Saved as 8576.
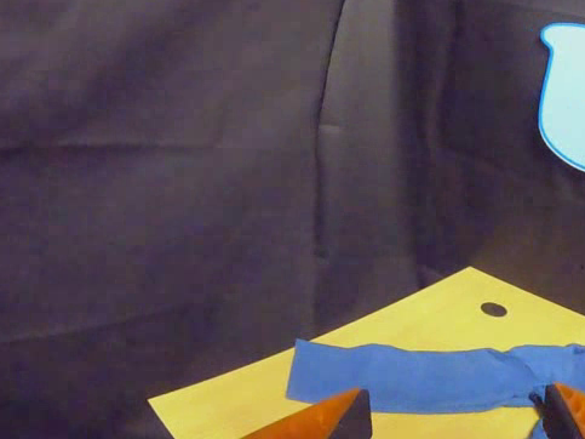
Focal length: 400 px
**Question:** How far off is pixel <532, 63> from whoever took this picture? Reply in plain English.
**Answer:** Roughly 534 mm from the viewpoint.

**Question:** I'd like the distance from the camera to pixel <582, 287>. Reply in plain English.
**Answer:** Its depth is about 555 mm.

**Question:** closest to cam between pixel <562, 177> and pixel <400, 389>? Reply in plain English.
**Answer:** Pixel <400, 389> is nearer.

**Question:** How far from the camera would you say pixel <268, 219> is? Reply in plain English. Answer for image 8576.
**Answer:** 794 mm or so.

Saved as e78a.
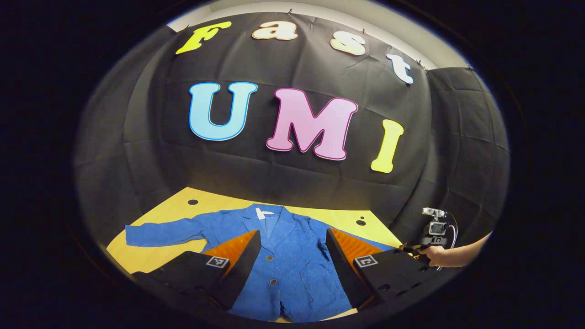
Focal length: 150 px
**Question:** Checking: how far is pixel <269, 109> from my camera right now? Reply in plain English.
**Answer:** It's about 504 mm away.

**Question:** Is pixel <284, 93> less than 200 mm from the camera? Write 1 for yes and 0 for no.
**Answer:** 0

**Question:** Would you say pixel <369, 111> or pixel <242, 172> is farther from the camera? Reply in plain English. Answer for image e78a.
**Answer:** It would be pixel <242, 172>.

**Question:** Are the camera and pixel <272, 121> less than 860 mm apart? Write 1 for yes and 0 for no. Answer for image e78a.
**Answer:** 1

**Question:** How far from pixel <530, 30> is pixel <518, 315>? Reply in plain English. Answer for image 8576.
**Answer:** I'd say 597 mm.

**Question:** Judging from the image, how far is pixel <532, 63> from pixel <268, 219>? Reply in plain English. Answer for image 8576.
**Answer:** It comes to 608 mm.

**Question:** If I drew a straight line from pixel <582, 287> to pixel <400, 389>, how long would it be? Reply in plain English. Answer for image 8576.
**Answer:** They're about 445 mm apart.

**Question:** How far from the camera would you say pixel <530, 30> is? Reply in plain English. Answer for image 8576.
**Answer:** That's 514 mm.

